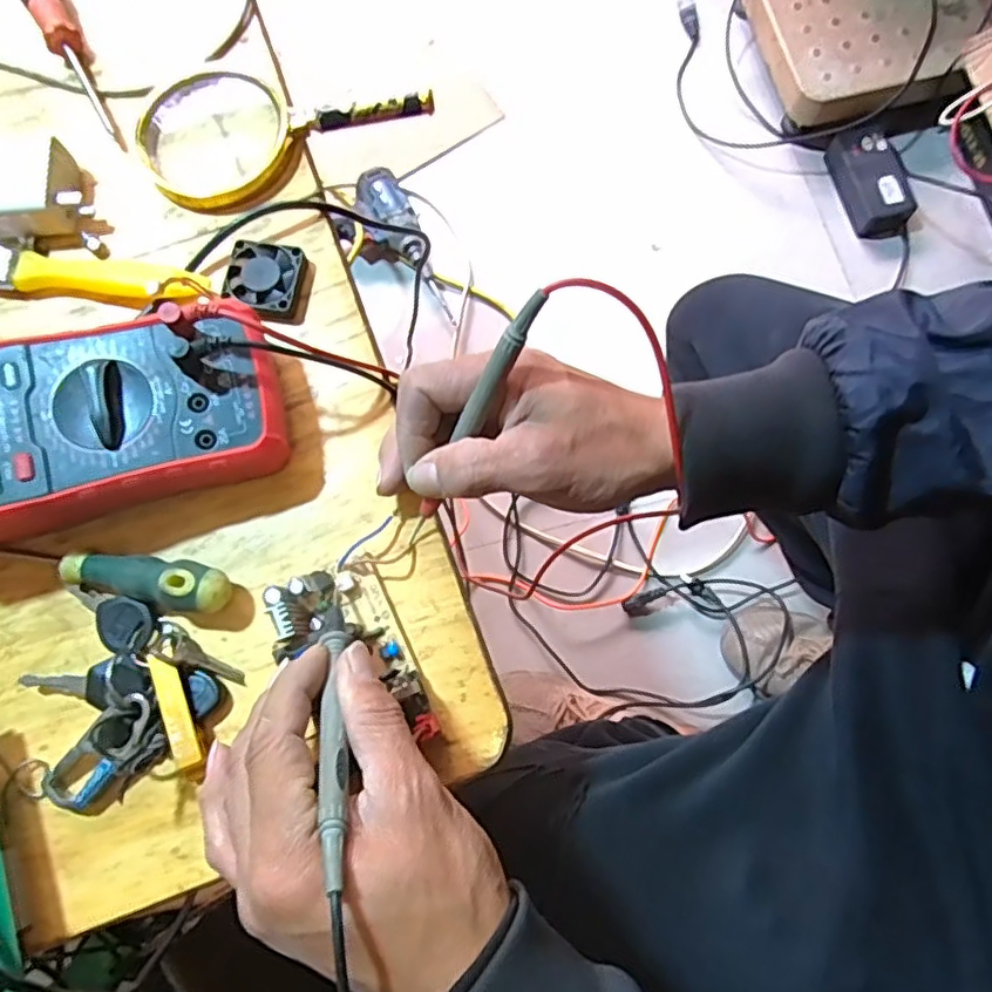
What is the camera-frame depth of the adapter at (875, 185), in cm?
99.8
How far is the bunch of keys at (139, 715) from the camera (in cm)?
33.1
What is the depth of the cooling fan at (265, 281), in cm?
39.2
